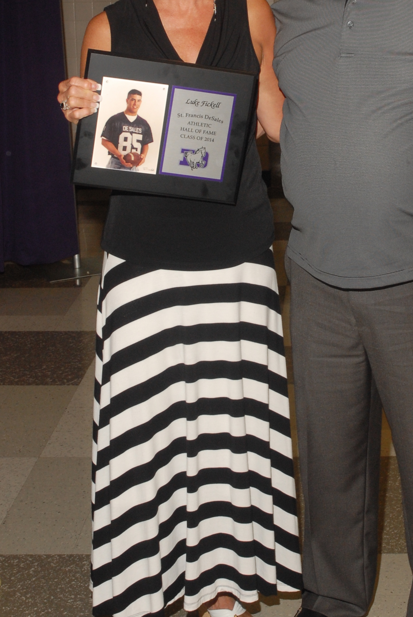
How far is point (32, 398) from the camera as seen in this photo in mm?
3652

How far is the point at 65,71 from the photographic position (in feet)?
16.2

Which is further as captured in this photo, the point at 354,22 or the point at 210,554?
the point at 210,554

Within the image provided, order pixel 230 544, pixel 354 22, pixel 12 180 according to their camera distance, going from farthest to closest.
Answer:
1. pixel 12 180
2. pixel 230 544
3. pixel 354 22

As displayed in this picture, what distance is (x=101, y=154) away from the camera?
1.94 metres

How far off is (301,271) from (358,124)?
348 millimetres

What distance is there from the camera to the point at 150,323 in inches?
81.1

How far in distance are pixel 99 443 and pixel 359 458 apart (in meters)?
0.53

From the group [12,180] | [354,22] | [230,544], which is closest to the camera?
[354,22]

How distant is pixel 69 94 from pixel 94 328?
246 cm

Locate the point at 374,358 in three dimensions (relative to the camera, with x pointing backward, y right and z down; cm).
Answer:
(-206, 33, 10)

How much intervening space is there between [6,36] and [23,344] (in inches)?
60.3

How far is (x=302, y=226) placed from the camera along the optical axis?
2062mm

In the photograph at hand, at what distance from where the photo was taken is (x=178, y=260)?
2.03 meters

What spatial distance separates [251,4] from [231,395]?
31.0 inches

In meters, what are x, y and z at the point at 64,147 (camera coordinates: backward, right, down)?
(-4.95, -0.67, -0.76)

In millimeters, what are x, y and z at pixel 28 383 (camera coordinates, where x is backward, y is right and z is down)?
(-3776, -621, 258)

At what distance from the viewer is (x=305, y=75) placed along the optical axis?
1.96 m

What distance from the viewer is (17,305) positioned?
4.67 meters

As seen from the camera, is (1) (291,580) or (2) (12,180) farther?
(2) (12,180)

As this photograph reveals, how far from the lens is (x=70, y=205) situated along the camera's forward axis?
5.02m

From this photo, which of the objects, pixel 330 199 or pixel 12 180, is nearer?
pixel 330 199

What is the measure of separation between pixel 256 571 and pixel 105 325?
2.09 ft
